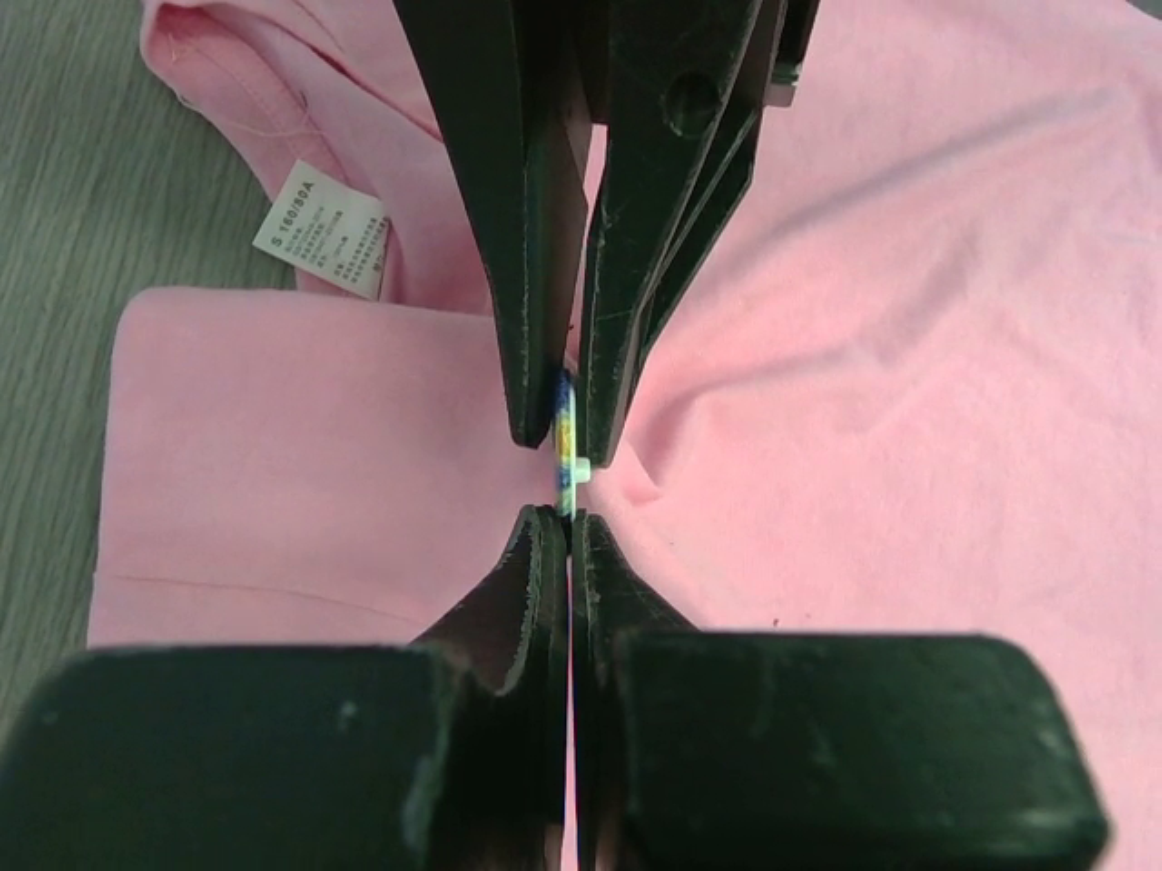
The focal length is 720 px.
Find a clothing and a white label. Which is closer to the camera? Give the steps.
Clothing: at (894, 427), depth ≈ 27.5 cm
White label: at (324, 227), depth ≈ 22.9 cm
Compare the depths: 22.9 < 27.5
Closer: white label
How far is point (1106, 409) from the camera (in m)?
0.31
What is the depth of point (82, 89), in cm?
21.5
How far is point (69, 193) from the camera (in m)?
0.21
